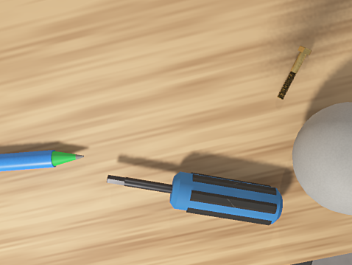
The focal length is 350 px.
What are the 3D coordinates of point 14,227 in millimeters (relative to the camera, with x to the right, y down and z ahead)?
(-103, 61, 227)

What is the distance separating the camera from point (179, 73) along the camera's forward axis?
187mm

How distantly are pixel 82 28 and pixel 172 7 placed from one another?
0.155 ft

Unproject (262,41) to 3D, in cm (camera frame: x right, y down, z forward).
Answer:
(4.6, -4.8, 18.0)

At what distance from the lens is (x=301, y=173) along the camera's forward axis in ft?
0.556

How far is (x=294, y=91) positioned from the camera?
0.624 feet

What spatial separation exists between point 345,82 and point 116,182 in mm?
140

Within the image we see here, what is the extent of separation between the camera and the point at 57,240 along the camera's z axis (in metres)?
0.230

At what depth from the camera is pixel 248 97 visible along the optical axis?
0.192 metres

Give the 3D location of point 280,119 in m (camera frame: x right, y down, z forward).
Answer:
(0.060, -0.008, 0.197)

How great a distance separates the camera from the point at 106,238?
0.230m

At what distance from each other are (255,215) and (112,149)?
9.0 cm

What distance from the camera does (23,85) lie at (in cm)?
19.1

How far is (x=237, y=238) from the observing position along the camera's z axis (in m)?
0.229

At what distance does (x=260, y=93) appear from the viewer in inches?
7.52
